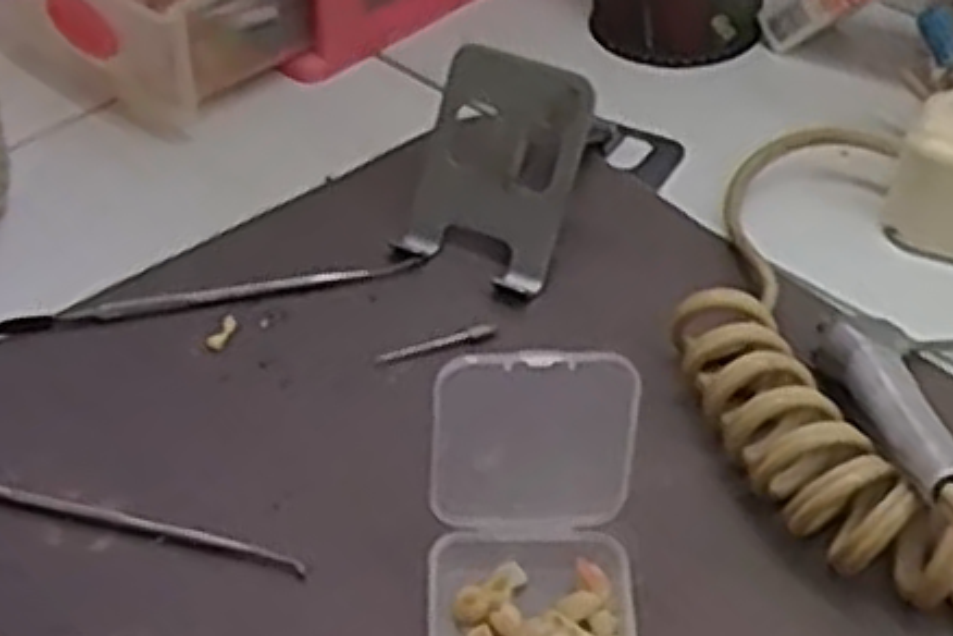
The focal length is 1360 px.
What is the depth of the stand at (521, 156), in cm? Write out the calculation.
Edges: (567, 68), (498, 290)
Actual size ~ 8.8 cm
Size in the image = sqrt((567 - 498)**2 + (290 - 68)**2) = 232 px
Distance from the camera = focal length * actual size / size in the image = 1360 * 8.8 / 232 = 51.6 cm
